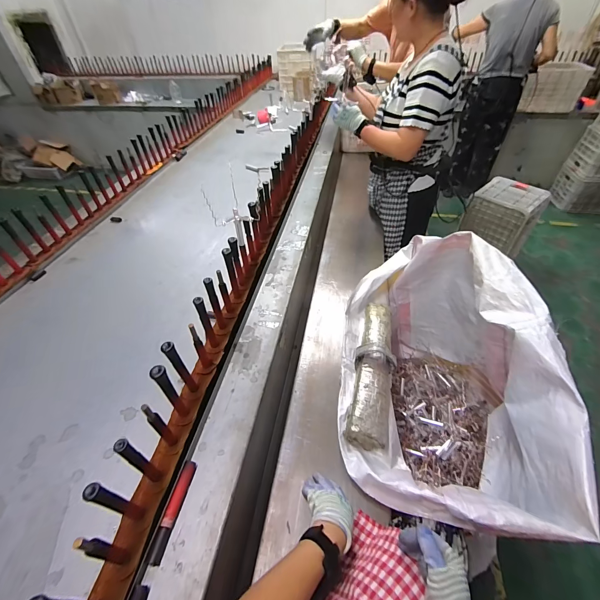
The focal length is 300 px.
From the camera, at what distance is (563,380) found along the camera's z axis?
1.885 ft

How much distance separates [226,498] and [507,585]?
1.180 meters

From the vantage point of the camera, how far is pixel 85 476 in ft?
1.647

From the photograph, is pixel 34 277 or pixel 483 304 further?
pixel 34 277

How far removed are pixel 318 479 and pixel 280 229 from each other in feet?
2.392

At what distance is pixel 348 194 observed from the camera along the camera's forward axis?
1.601 m

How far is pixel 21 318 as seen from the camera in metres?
0.743

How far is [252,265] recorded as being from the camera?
851mm

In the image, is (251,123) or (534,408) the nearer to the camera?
(534,408)

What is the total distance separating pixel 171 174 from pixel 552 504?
158.2 cm

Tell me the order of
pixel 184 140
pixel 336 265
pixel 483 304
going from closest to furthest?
pixel 483 304
pixel 336 265
pixel 184 140

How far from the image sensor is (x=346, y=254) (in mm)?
1207

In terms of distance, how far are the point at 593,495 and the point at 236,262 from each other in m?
0.789

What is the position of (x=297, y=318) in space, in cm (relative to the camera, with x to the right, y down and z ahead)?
(-0.8, 5.8, 93.5)

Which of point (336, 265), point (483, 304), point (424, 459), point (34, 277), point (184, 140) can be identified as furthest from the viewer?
point (184, 140)

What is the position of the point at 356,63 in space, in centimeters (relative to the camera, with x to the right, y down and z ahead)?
(28.0, -117.5, 148.7)

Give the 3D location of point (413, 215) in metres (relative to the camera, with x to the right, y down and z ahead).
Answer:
(0.495, -0.366, 1.299)

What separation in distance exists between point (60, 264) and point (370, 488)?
1.033 metres

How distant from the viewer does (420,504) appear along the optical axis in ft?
1.832

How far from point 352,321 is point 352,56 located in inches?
54.19

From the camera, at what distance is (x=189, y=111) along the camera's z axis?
1640mm

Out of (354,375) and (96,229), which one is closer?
(354,375)

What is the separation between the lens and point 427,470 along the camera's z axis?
96.6 cm
